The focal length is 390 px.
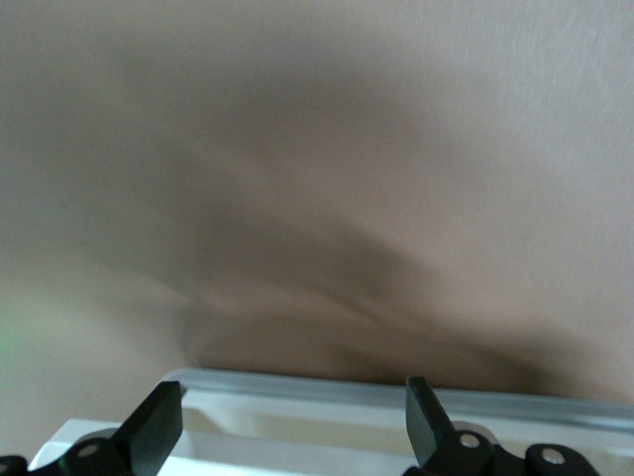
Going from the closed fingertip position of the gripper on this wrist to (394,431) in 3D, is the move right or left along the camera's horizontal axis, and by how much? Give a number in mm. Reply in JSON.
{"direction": "right", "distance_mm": 50}

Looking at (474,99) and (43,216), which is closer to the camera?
(474,99)

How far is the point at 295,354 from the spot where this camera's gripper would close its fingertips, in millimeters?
70

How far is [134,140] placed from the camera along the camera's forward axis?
0.632 feet

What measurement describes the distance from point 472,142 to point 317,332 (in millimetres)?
130

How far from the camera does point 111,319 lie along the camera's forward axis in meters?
0.260

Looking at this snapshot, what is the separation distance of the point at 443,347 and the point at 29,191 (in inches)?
10.00

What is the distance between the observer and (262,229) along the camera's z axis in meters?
0.199

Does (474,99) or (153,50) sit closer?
(474,99)

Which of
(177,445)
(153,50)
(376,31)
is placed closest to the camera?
(376,31)

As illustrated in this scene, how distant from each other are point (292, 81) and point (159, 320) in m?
0.174

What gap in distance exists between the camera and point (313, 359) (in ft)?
0.762

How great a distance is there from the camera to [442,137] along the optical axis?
158 millimetres

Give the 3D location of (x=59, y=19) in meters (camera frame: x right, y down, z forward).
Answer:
(-0.118, -0.101, 0.174)

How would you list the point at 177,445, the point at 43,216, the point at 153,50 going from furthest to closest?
the point at 43,216 > the point at 177,445 > the point at 153,50

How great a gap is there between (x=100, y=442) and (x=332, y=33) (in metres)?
0.160

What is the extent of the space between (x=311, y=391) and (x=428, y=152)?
0.150 meters

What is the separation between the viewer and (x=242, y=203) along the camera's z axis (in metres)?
0.195

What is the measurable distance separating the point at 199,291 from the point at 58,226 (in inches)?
3.76

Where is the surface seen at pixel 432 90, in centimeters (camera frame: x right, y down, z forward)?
(4.4, -6.0, 15.1)

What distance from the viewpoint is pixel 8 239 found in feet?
0.813

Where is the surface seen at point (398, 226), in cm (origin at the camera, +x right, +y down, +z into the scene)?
(3.7, -0.7, 18.0)

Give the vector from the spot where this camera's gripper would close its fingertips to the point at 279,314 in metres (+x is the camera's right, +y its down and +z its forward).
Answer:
(-0.013, -0.020, 0.058)

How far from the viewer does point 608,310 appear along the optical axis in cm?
17.5

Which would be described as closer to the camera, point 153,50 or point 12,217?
point 153,50

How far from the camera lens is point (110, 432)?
0.440 feet

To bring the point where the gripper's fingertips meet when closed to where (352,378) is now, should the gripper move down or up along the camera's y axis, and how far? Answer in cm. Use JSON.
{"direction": "down", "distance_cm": 2.0}
